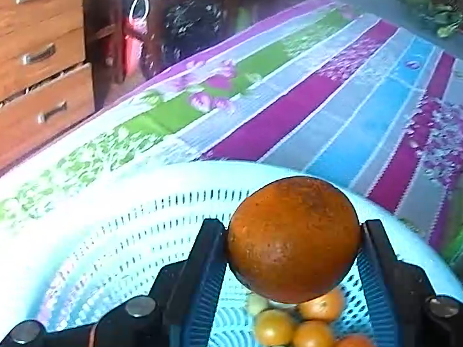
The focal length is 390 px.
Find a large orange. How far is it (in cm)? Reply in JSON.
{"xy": [293, 238], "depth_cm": 10.2}
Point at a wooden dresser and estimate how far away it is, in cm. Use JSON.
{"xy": [2, 55], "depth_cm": 81.0}
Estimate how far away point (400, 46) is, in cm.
96.8
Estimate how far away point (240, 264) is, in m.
0.11
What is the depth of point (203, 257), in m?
0.10
